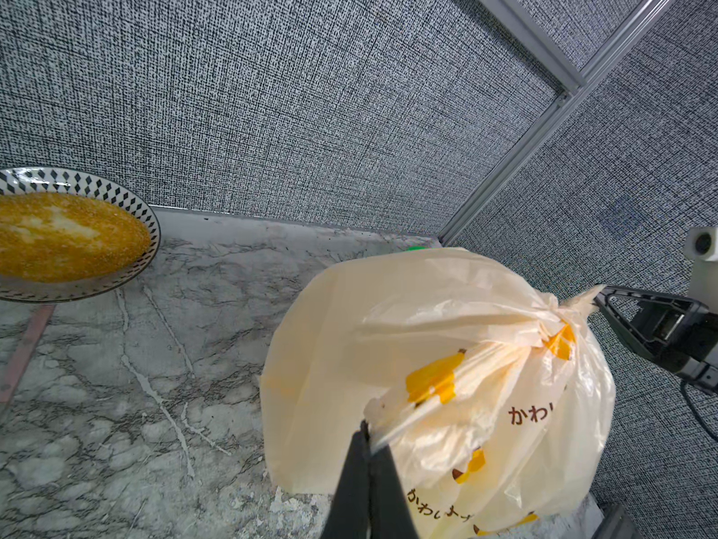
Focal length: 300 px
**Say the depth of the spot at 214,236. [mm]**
Roughly 513 millimeters

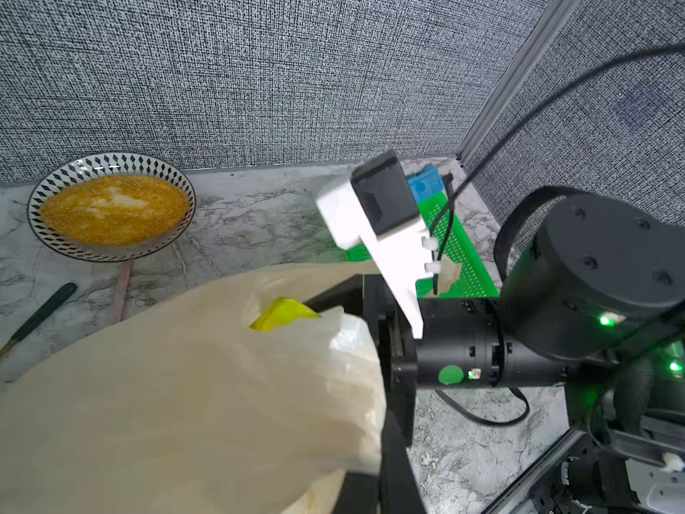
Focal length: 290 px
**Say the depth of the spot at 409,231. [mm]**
Roughly 137 millimeters

